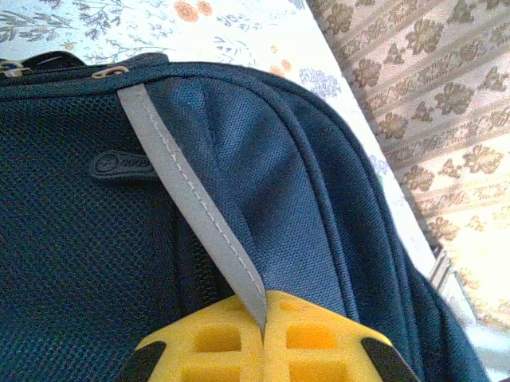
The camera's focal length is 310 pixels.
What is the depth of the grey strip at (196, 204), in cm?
8.5
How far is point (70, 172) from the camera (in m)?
0.09
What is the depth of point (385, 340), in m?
0.06
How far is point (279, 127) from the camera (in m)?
0.12
